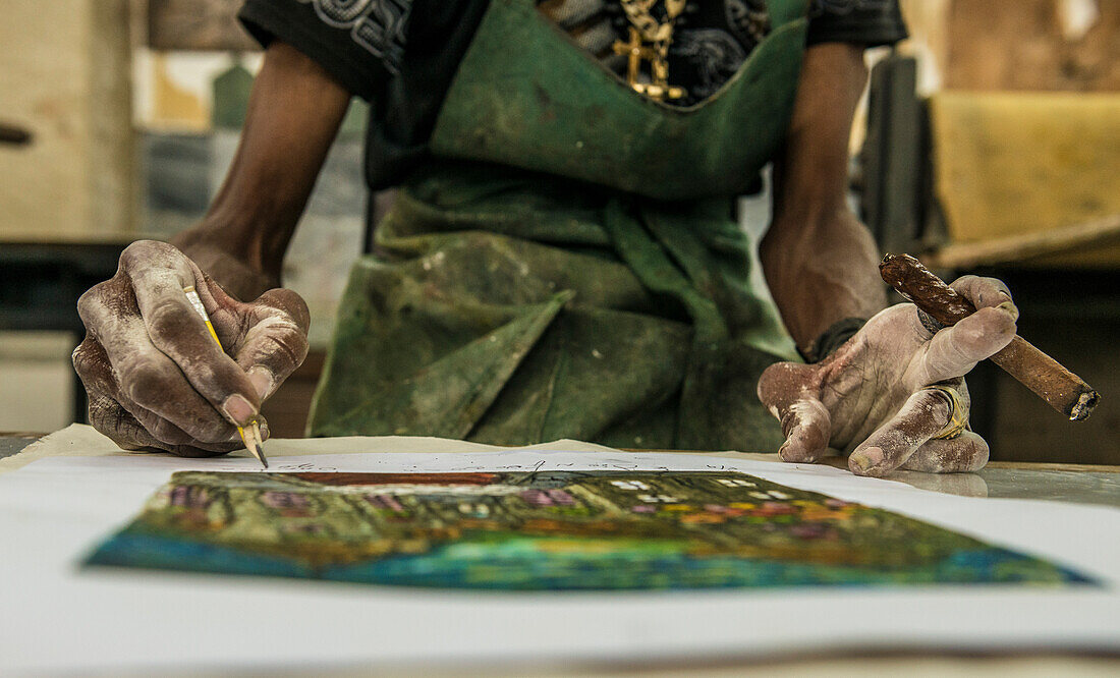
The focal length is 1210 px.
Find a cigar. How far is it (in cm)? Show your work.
Pixel: (1009, 357)
Edges: (884, 259), (1093, 409)
Size in pixels = √((1093 - 884)² + (409 - 259)²) = 257 px
Physical size ≈ 12.1 cm
Distance = focal length · physical size / size in pixels = 1210 · 12.1 / 257 = 57.0 cm
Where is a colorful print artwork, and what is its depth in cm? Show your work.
Pixel: (551, 532)
Edges: (101, 546), (1082, 579)
Size in pixels = √((1082 - 101)² + (579 - 546)²) = 982 px
Physical size ≈ 34.2 cm
Distance = focal length · physical size / size in pixels = 1210 · 34.2 / 982 = 42.1 cm
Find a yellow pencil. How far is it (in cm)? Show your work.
Pixel: (253, 427)
Edges: (191, 286), (266, 467)
Size in pixels = √((266 - 191)² + (467 - 286)²) = 196 px
Physical size ≈ 9.2 cm
Distance = focal length · physical size / size in pixels = 1210 · 9.2 / 196 = 56.8 cm
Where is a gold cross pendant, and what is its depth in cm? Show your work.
Pixel: (656, 67)
Edges: (629, 30), (671, 99)
Size in pixels = √((671 - 629)² + (99 - 30)²) = 81 px
Physical size ≈ 5.8 cm
Distance = focal length · physical size / size in pixels = 1210 · 5.8 / 81 = 86.6 cm
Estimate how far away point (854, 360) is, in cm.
65.9
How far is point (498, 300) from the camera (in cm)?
84.7
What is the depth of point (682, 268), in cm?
87.5
